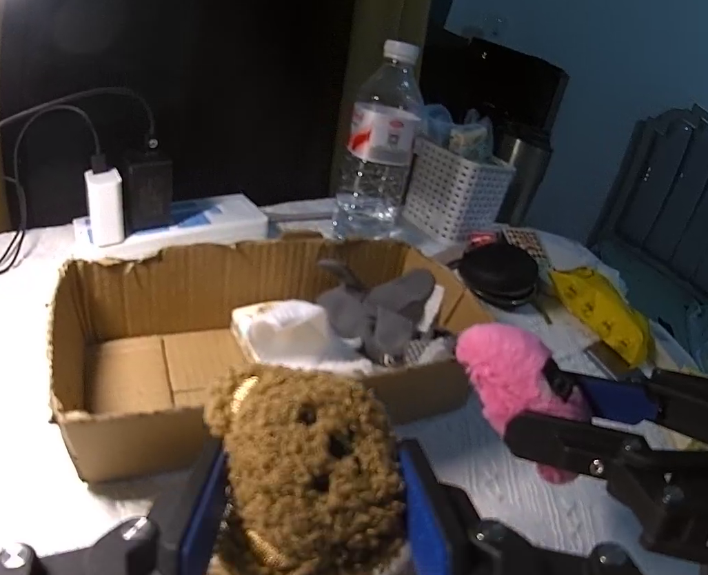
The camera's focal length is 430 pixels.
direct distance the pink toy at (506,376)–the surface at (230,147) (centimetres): 89.6
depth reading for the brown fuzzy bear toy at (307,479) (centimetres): 9.2
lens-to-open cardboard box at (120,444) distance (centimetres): 15.7
